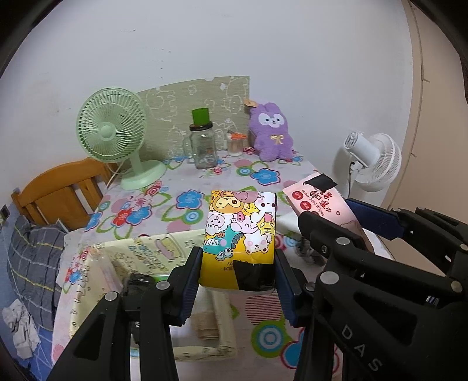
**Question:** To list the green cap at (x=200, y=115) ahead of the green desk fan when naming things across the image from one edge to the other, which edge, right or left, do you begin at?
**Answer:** Right

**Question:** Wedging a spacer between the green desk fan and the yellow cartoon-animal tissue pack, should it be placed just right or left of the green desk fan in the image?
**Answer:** Right

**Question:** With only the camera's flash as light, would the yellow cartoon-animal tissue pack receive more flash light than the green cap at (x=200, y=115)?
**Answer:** Yes

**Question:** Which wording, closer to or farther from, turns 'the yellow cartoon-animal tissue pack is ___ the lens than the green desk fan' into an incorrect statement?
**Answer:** Farther from

